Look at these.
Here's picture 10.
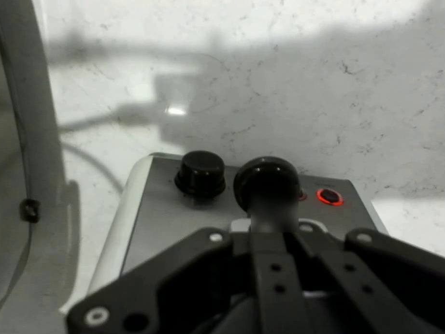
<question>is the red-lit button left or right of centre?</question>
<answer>right</answer>
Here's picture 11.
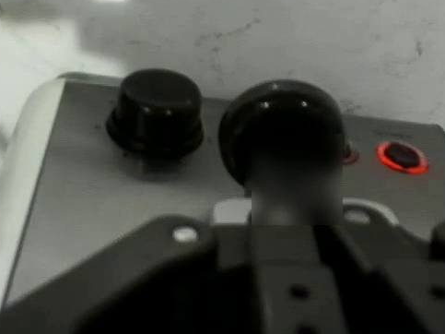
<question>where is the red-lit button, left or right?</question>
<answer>right</answer>
